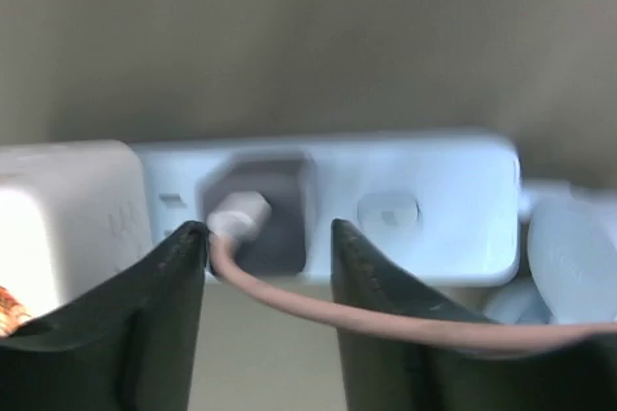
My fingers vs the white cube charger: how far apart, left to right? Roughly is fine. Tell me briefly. Estimate: 6 cm to the left.
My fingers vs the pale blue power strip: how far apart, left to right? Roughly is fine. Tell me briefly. Estimate: 5 cm to the right.
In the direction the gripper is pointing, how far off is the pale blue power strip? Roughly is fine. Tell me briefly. 1 cm along the approach axis.
